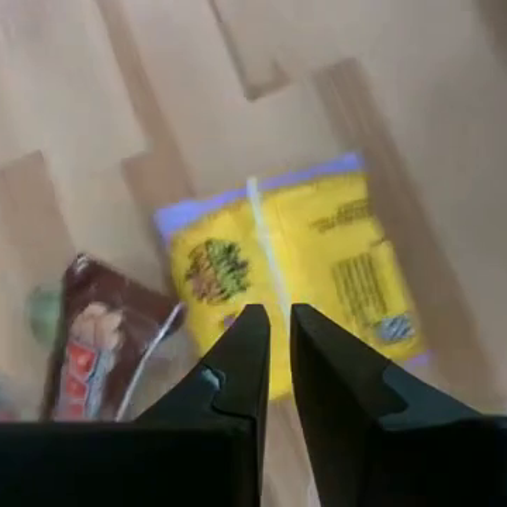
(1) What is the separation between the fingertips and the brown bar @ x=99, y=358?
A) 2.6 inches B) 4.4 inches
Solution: A
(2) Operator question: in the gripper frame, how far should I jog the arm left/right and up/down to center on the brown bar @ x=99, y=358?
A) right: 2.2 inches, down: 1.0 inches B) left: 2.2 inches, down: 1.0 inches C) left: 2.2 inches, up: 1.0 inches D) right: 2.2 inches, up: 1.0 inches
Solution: B
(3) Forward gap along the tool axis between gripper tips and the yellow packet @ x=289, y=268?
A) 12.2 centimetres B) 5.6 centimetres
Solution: B
